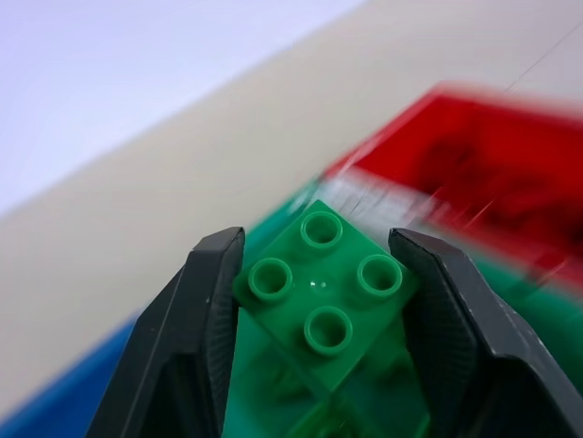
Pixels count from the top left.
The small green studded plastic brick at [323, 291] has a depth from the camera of 82 mm.
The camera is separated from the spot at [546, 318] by 132 mm.
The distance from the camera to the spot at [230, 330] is 78 mm.
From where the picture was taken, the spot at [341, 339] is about 77 mm away.
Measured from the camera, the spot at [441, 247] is 84 mm away.
